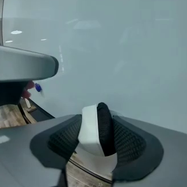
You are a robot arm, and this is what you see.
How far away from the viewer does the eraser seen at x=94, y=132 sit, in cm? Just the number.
10.7
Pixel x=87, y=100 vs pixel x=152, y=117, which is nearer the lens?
pixel x=152, y=117
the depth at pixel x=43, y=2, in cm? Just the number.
14.2
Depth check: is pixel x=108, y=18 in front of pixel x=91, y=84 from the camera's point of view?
Yes.
